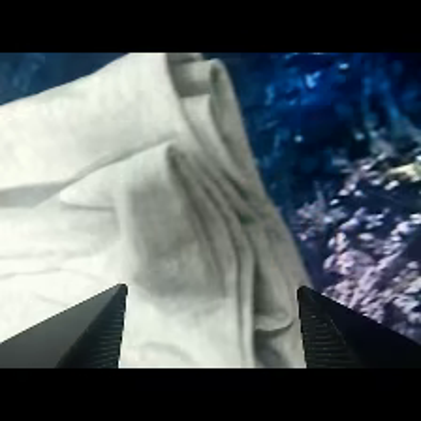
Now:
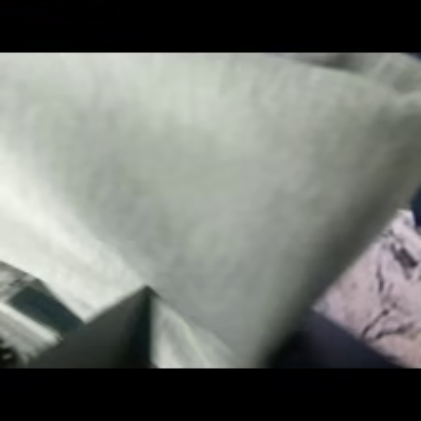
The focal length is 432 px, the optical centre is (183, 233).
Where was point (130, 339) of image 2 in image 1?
on the gripper
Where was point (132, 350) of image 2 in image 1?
on the gripper
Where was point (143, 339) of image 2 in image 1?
on the gripper
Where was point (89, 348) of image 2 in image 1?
on the gripper
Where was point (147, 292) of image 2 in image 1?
on the gripper
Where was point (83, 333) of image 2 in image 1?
on the gripper
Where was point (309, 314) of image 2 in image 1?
on the gripper
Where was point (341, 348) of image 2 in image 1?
on the gripper
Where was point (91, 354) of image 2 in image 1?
on the gripper
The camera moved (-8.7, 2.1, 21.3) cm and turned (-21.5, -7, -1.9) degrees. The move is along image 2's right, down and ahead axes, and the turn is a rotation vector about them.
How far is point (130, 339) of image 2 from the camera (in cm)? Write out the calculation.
Same point in image 1: it moves with the camera, so can't triangulate
Depth ≈ 13.4 cm
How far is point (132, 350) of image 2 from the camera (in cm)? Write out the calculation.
Same point in image 1: it moves with the camera, so can't triangulate
Depth ≈ 13.8 cm
